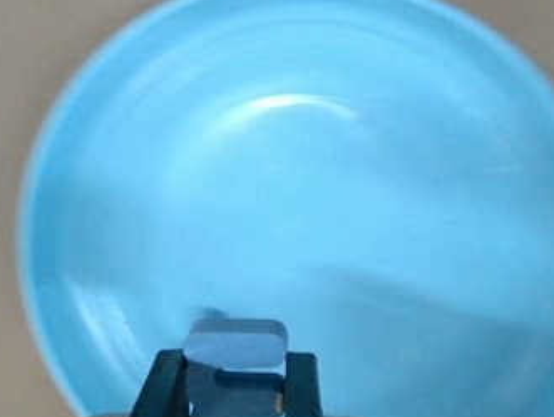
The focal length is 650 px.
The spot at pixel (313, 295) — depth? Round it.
24 centimeters
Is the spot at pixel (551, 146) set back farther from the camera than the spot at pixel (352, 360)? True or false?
False
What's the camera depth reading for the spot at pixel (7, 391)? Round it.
28 centimeters
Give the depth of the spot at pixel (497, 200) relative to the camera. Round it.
22 centimeters
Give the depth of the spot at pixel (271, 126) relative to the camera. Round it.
23 centimeters
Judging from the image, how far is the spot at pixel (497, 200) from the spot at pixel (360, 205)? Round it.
5 centimeters
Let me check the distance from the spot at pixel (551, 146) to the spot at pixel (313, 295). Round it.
10 centimeters
